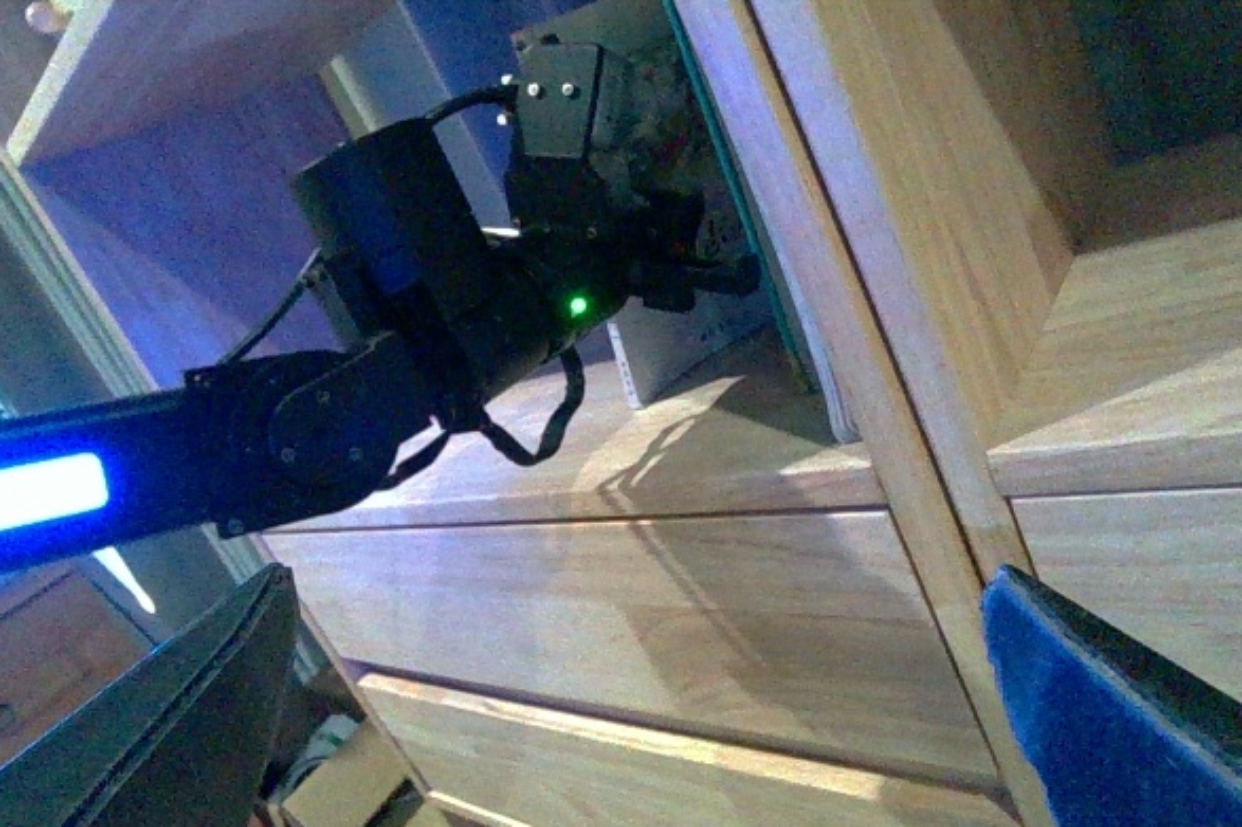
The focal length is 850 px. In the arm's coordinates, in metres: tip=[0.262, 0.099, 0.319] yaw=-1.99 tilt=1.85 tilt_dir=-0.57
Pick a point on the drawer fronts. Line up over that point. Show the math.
Drawer fronts: pixel (629, 612)
Where the gripper would land: below the picture
Error right in the picture ≈ -0.045 m
Error up in the picture ≈ 0.312 m
Picture right, in the arm's axes = (cos(yaw), sin(yaw)) = (cos(-1.99), sin(-1.99)) = (-0.407, -0.913)
Picture up, in the arm's axes = (-sin(yaw), cos(yaw)) = (0.913, -0.407)
Move = error right * picture right + error up * picture up = -0.045 * (-0.407, -0.913) + 0.312 * (0.913, -0.407) = (0.303, -0.086) m
New position = tip + move = (0.262, 0.099) + (0.303, -0.086) = (0.565, 0.013) m
Distance to move = sqrt(0.303^2 + (-0.086)^2) = 0.315 m
Lined up to begin with (within 0.02 m)? 0.315 >= 0.02, so no
